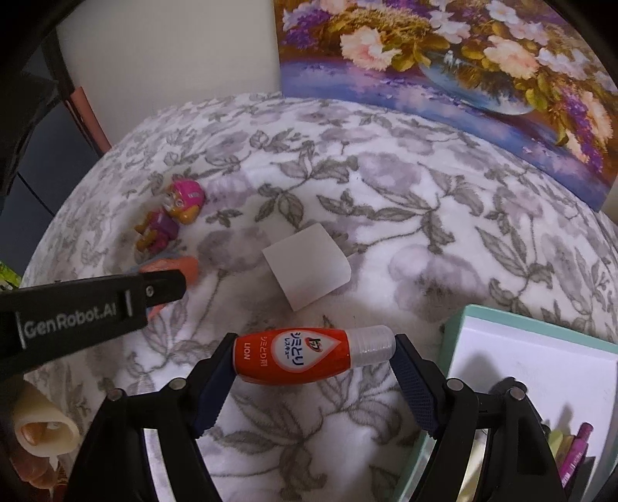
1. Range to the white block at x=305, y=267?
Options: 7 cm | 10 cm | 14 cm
14 cm
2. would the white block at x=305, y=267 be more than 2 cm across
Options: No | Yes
Yes
